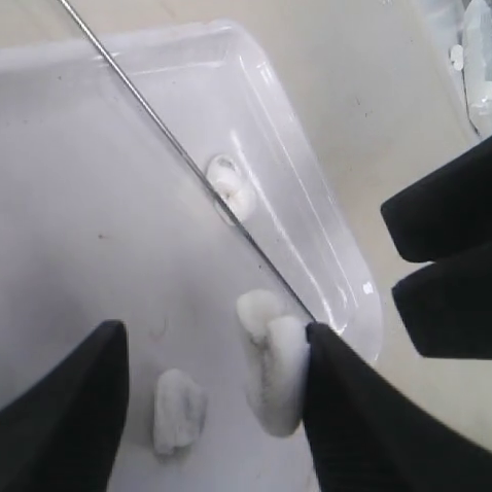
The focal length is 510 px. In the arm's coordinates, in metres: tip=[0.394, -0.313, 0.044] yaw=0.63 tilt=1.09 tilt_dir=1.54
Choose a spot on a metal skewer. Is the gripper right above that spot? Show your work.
Metal skewer: pixel (156, 124)
Where the gripper would land: (218, 356)
Error right in the image: about 0.020 m, after correcting for the viewing angle (in raw pixels, the point is left of the landing spot)
Error up in the image: about 0.098 m
Image right, in the arm's axes = (cos(yaw), sin(yaw)) = (cos(0.63), sin(0.63)) = (0.808, 0.589)
Image up, in the arm's axes = (-sin(yaw), cos(yaw)) = (-0.589, 0.808)
Move = error right * image right + error up * image up = 0.020 * (0.808, 0.589) + 0.098 * (-0.589, 0.808) = (-0.042, 0.091) m
Target = tip + move = (0.394, -0.313) + (-0.042, 0.091) = (0.352, -0.222) m
Distance to move = sqrt((-0.042)^2 + 0.091^2) = 0.100 m
Lined up (within 0.02 m)? 0.100 >= 0.02, so no
